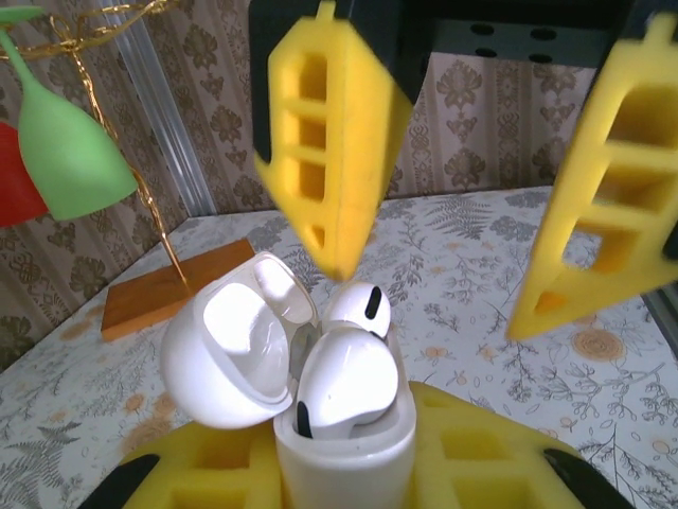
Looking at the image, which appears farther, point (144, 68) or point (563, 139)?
point (144, 68)

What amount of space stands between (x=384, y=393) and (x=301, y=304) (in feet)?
0.128

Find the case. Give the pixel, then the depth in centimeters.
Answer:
[344, 456], 5.3 centimeters

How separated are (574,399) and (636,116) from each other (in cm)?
30.1

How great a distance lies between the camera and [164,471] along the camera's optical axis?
0.059 metres

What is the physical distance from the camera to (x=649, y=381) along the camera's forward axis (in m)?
0.310

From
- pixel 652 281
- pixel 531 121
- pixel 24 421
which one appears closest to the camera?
pixel 652 281

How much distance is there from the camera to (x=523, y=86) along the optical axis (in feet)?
2.015

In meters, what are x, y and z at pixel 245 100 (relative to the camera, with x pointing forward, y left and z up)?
(0.740, 0.175, 0.279)

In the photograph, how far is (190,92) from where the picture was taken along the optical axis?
75.8cm

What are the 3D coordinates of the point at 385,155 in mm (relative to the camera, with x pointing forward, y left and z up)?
(120, -12, 29)

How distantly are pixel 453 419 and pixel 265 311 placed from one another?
1.55 inches

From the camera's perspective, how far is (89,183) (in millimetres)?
378

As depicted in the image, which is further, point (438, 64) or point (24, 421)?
point (438, 64)

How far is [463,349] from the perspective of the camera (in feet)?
1.241

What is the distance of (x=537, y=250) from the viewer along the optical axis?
8.2cm

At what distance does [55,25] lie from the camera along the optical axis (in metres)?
0.421
